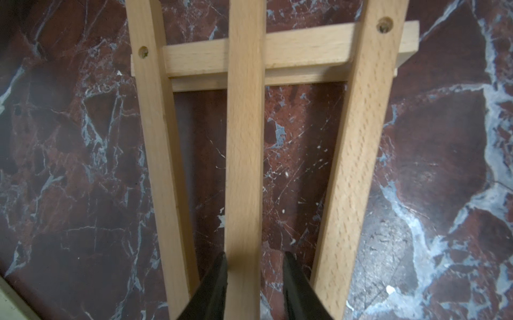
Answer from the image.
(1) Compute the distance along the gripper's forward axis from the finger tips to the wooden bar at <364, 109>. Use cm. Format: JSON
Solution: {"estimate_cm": 3.2}
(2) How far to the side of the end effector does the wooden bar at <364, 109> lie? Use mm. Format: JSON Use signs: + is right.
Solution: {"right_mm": 57}
